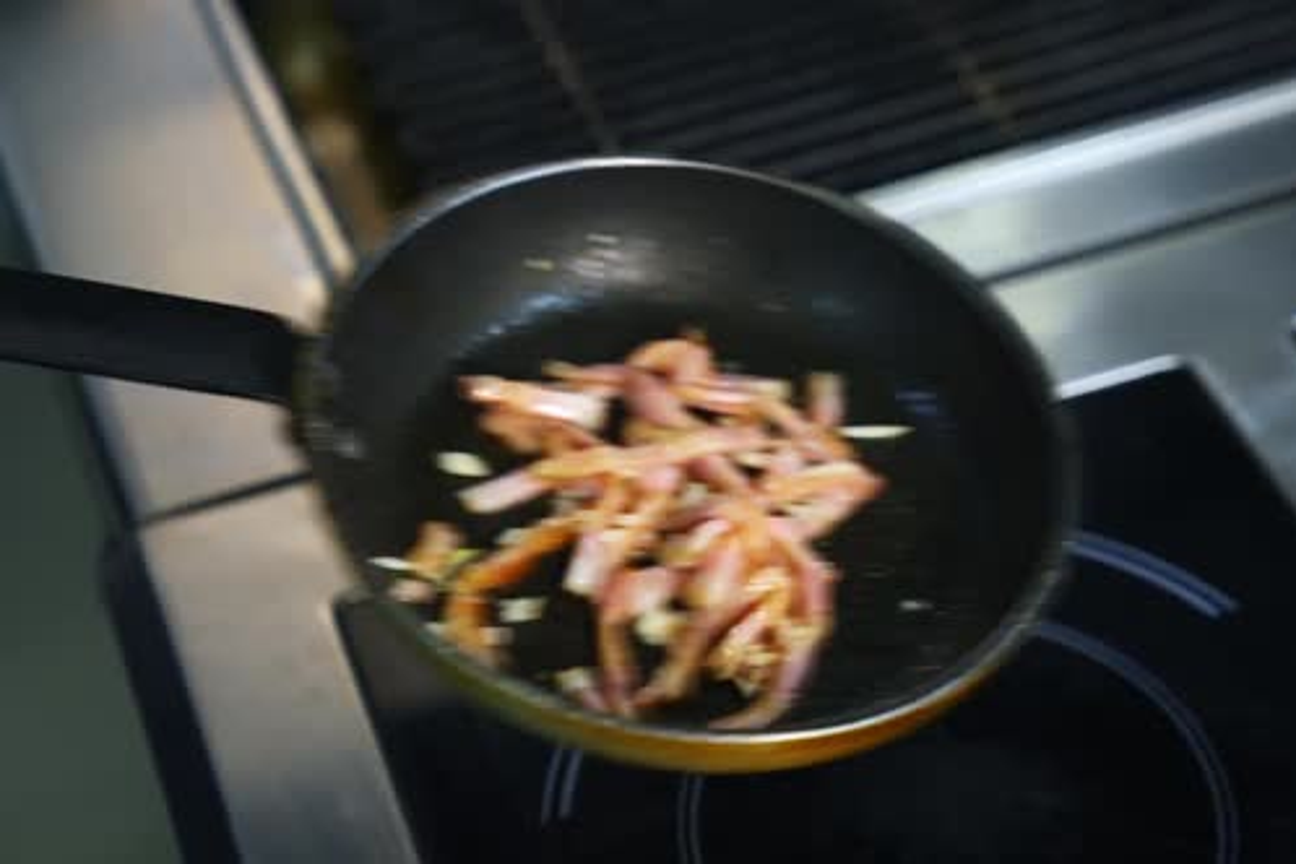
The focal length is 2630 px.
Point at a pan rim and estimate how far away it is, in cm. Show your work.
Location: (748, 742)
Edge pixels: (295, 407), (1060, 586)
Apparent size = √((1060 - 295)² + (586 - 407)²) = 786 px
Real size ≈ 24.7 cm
Depth = focal length · real size / apparent size = 2630 · 24.7 / 786 = 82.6 cm
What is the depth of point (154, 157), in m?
1.089
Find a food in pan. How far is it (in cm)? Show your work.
Location: (654, 524)
Edge pixels: (389, 560), (878, 493)
Apparent size = √((878 - 389)² + (560 - 493)²) = 494 px
Real size ≈ 17.6 cm
Depth = focal length · real size / apparent size = 2630 · 17.6 / 494 = 93.7 cm
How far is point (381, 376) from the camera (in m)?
0.938
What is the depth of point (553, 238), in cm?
99.1
